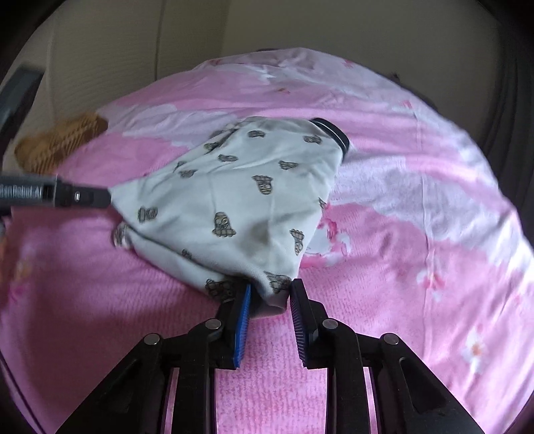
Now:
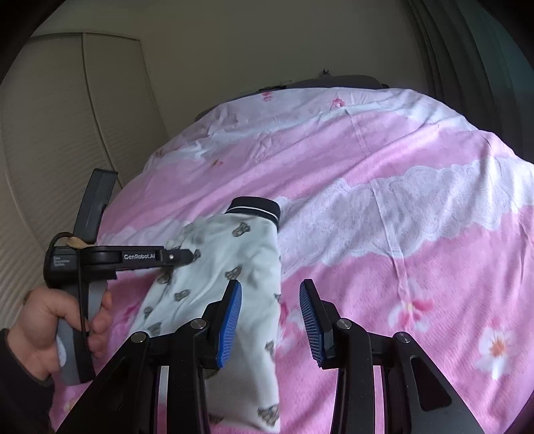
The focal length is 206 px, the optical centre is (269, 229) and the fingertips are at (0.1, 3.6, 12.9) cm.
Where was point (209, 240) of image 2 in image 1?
[278, 131]
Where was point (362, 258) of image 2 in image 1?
[403, 222]
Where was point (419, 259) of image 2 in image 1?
[444, 247]
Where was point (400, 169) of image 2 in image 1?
[445, 180]
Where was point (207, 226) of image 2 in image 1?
[282, 121]
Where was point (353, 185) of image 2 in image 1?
[409, 168]
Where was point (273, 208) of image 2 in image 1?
[345, 142]
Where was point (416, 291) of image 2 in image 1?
[437, 267]
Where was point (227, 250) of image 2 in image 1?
[290, 147]
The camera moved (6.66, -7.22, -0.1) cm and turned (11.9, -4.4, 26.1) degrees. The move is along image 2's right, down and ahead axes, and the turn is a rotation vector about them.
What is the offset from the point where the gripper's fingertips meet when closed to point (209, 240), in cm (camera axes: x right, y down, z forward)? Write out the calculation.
Same point in image 1: (278, 131)
Lens distortion: small
With the camera's turn undone = (278, 131) rotated by (-11.9, 4.4, -26.1) degrees = (260, 180)
Parallax in y = 180 - 240 = -60 px
Pixels from centre = 180 - 229 = -49 px
Depth = (focal length * move down - pixels from centre * move ahead) / parallax = (206 * (-7.22) - (-49) * (-0.1)) / (-60) = (-1487.32 - 4.9) / (-60) = -1492.22 / (-60) = 24.9 cm
Right of the camera: about -7.4 cm
Down from the camera: about 1.4 cm
Offset = (right, down, depth) - fingertips = (-7.4, 1.4, 24.9) - (0.1, 3.6, 12.9) = (-7.5, -2.2, 12.0) cm
Would the fingertips close on that exact spot? no
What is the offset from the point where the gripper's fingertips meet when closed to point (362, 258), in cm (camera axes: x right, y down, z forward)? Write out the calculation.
Same point in image 1: (403, 222)
Lens distortion: too large to triangulate
Estimated depth: about 19.9 cm
Right of the camera: about 9.8 cm
Down from the camera: about 3.1 cm
Offset = (right, down, depth) - fingertips = (9.8, 3.1, 19.9) - (0.1, 3.6, 12.9) = (9.7, -0.5, 7.0) cm
Would the fingertips close on that exact spot? no
